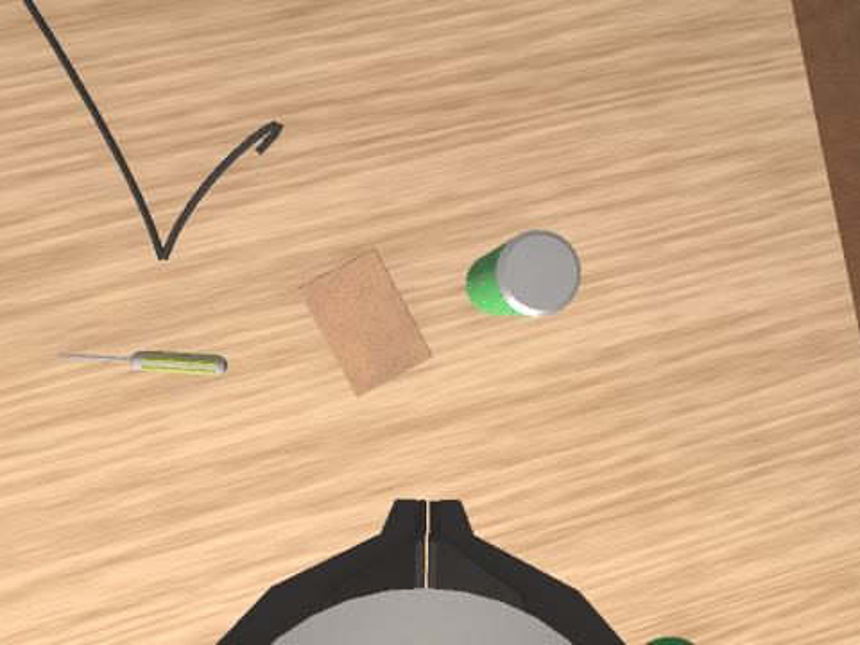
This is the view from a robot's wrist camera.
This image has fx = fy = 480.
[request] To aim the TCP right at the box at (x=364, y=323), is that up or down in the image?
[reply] Up
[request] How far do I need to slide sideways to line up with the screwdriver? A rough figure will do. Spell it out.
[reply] Twenty-one centimetres to the left
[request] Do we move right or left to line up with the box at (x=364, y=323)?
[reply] Left
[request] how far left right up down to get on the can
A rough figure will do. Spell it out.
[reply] Six centimetres to the right, then seven centimetres up
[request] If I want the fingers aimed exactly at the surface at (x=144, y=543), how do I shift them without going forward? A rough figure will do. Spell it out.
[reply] Twenty-four centimetres to the left, then fourteen centimetres down
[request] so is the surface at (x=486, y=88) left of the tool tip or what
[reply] No
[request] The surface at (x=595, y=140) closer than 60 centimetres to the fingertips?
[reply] Yes
